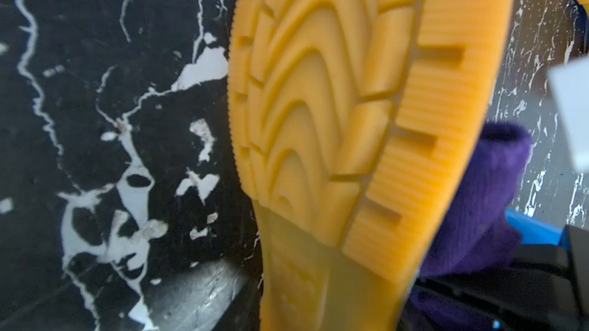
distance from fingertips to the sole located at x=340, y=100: 3 in
